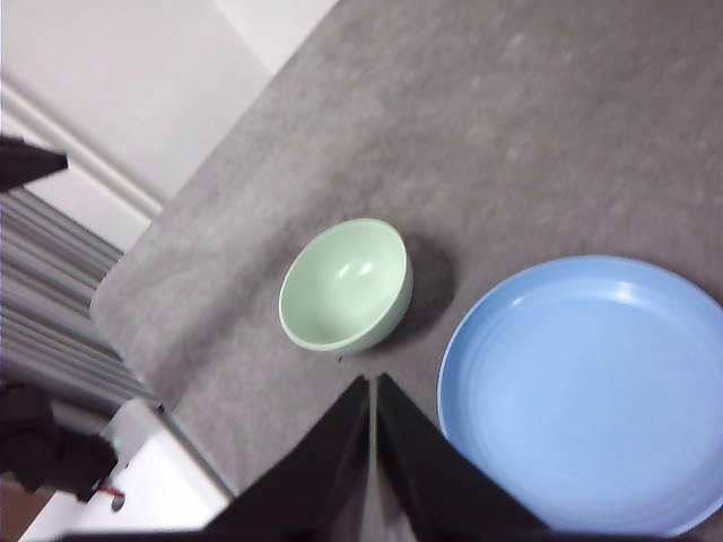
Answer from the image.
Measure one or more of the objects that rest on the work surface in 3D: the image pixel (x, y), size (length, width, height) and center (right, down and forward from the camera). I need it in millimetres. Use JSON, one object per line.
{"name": "light green bowl", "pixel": [350, 287], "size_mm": [141, 131, 54], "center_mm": [-9, 21, 485]}

